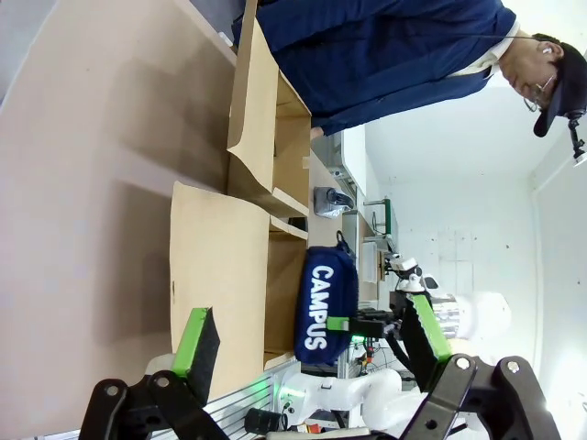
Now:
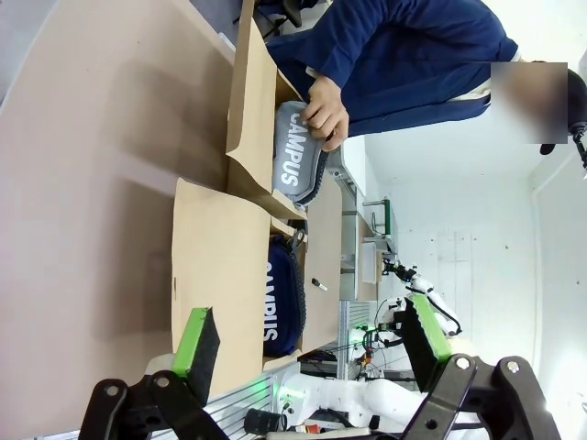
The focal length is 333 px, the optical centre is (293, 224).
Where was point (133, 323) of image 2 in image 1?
[133, 323]
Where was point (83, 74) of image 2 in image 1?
[82, 74]
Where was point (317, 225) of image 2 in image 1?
[318, 224]
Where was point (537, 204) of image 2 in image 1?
[538, 204]
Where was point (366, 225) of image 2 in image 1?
[366, 225]
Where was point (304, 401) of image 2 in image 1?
[305, 401]
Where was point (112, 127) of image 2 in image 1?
[112, 127]
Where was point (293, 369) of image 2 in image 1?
[294, 369]
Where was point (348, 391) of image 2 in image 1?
[349, 391]
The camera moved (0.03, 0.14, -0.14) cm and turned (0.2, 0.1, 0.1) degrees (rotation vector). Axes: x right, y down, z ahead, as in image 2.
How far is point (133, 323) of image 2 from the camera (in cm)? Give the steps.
Match in image 1: (133, 323)
Lens distortion: too large to triangulate
Depth by eye ≈ 35.1 cm
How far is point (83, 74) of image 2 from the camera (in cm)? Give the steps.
Match in image 1: (82, 74)
Lens distortion: too large to triangulate
Depth by eye ≈ 28.4 cm
